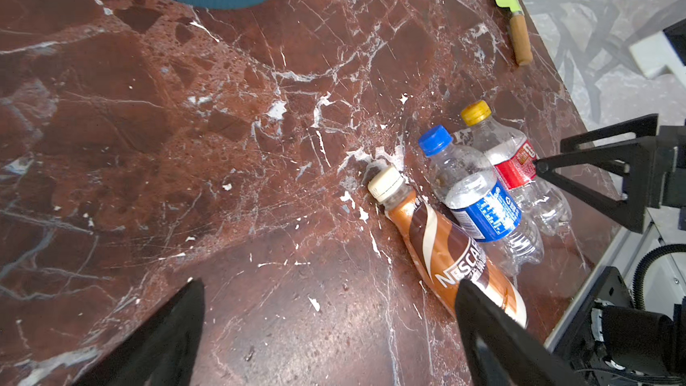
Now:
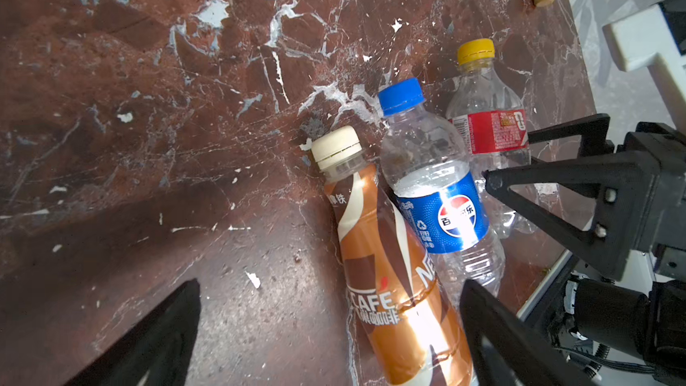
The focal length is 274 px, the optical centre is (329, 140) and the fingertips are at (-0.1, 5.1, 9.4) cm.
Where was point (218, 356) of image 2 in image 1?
[293, 366]
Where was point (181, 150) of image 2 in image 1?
[261, 207]
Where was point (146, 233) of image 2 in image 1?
[242, 268]
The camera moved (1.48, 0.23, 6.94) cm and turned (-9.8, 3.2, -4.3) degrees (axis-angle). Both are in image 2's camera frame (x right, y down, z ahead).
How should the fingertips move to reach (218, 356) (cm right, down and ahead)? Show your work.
Same point in image 1: (293, 366)
Lens distortion: small
Corrected for the turn = (293, 366) rotated by (9.8, -3.2, 4.3) degrees = (269, 295)
Disparity in y = 295 - 356 = -61 px
Pixels from centre = 295 - 140 = 155 px
Depth = (focal length * move down - pixels from centre * move ahead) / disparity = (274 * 0.23 - 155 * 6.94) / (-61) = (63.02 - 1075.7) / (-61) = -1012.68 / (-61) = 16.6 cm
Right of the camera: about -6.8 cm
Down from the camera: about 12.2 cm
From the fingertips = (right, down, depth) - fingertips = (-6.8, 12.2, 16.6) - (-0.1, 5.1, 9.4) = (-6.7, 7.1, 7.2) cm
Between the fingers? no
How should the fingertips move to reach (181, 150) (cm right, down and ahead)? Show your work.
Same point in image 1: (261, 207)
Lens distortion: small
Corrected for the turn = (261, 207) rotated by (9.8, -3.2, 4.3) degrees = (243, 154)
Disparity in x = 243 - 181 = 62 px
Pixels from centre = 243 - 329 = -86 px
Depth = (focal length * move right - pixels from centre * move ahead) / disparity = (274 * 1.48 - (-86) * 6.94) / 62 = (405.52 - (-596.84)) / 62 = 1002.36 / 62 = 16.2 cm
Right of the camera = (x - centre x) * depth / focal length = (181 - 329) * 16.2 / 274 = -8.8 cm
Down from the camera = (y - centre y) * depth / focal length = (150 - 140) * 16.2 / 274 = 0.6 cm
From the fingertips = (right, down, depth) - fingertips = (-8.8, 0.6, 16.2) - (-0.1, 5.1, 9.4) = (-8.7, -4.5, 6.8) cm
Between the fingers? no
